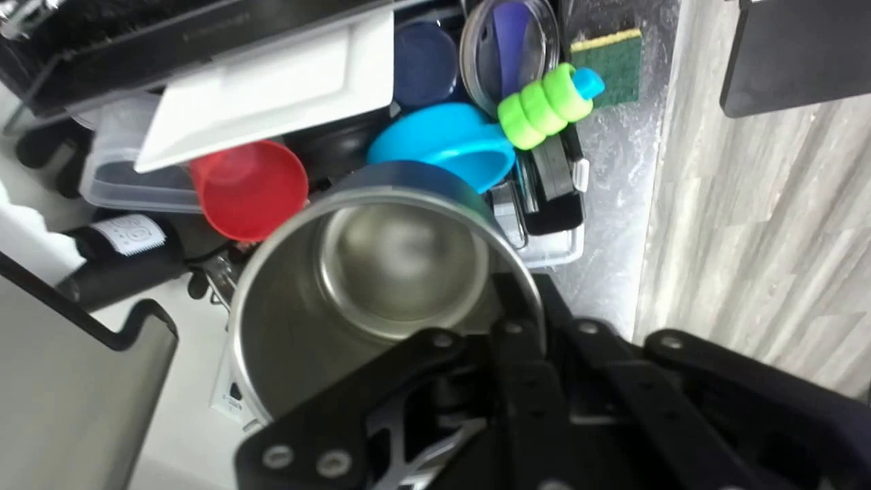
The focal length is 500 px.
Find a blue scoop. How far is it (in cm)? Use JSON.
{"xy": [439, 136], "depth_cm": 33.8}
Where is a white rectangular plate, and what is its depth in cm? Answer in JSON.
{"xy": [271, 78], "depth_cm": 34.0}
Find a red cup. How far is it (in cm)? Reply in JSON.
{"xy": [251, 190], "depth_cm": 38.0}
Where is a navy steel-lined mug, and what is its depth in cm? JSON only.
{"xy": [401, 265], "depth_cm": 22.5}
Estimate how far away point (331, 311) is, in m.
0.216
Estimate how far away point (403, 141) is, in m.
0.345
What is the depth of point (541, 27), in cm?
34.2
